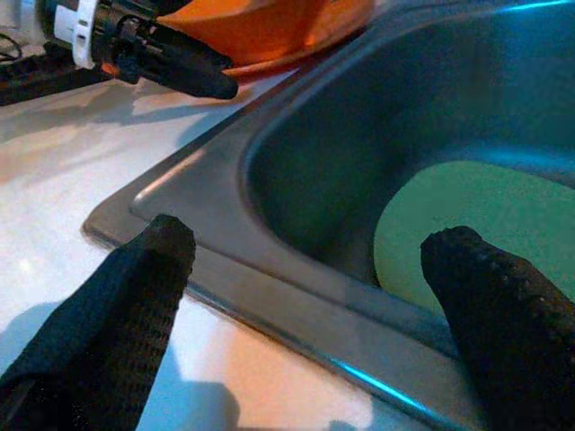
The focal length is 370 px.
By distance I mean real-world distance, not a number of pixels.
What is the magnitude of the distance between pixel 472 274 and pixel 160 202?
0.503 feet

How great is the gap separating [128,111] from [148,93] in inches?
1.44

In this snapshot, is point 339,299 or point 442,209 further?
point 442,209

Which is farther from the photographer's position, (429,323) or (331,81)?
(331,81)

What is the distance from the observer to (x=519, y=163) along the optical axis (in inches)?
14.79

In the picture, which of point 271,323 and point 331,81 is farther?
point 331,81

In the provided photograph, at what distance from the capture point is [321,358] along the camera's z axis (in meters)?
0.103

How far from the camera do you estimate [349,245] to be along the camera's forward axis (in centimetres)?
33.4

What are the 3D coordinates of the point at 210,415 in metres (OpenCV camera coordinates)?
(-0.021, 0.057, 0.101)

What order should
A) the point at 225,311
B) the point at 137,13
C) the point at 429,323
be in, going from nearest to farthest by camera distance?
the point at 429,323 < the point at 225,311 < the point at 137,13

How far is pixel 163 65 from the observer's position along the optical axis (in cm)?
26.2

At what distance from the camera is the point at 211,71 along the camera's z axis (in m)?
0.268

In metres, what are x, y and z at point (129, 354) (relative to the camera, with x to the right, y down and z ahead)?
(-0.028, 0.026, 0.065)

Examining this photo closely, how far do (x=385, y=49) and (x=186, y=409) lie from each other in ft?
1.080

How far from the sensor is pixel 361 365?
0.319 ft

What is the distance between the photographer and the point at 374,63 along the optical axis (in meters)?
0.323

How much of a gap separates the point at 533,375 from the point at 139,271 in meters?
0.074

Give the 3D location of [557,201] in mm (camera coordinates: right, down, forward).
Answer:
(244, -9, 320)

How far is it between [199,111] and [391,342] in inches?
9.26

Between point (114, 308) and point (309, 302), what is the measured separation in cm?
6.8

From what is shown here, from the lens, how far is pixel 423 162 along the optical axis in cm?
39.6

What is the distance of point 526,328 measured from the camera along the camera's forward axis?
64 millimetres

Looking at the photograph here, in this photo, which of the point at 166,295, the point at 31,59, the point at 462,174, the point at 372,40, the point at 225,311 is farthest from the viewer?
the point at 31,59
